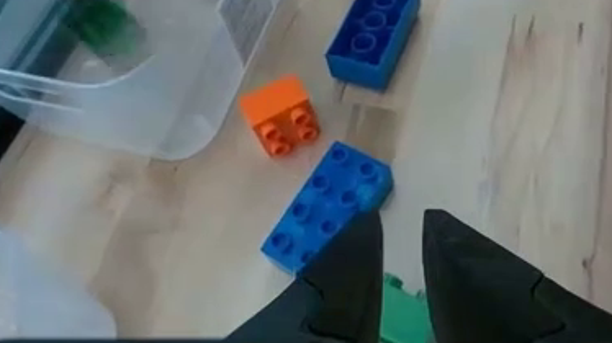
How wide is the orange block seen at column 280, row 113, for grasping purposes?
Side to side, the width of the orange block seen at column 280, row 113 is about 3.1 centimeters.

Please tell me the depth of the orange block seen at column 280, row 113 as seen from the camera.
Looking through the camera, the orange block seen at column 280, row 113 is about 26.0 centimeters away.

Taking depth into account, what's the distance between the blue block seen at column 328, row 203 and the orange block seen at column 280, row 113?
The real-world distance between the blue block seen at column 328, row 203 and the orange block seen at column 280, row 113 is approximately 5.1 centimeters.

